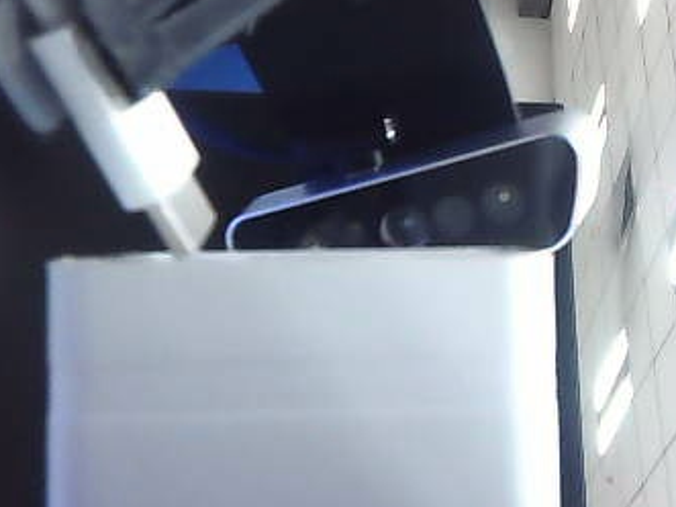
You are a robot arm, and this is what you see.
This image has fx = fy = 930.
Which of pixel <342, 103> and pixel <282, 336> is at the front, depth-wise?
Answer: pixel <282, 336>
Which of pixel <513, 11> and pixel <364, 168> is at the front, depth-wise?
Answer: pixel <364, 168>
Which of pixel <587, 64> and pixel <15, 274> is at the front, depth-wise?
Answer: pixel <15, 274>
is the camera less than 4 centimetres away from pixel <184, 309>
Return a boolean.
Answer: false
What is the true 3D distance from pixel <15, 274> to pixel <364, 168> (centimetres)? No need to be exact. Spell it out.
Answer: thirty-nine centimetres
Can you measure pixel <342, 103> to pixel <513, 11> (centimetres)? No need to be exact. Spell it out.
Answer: six hundred fourteen centimetres
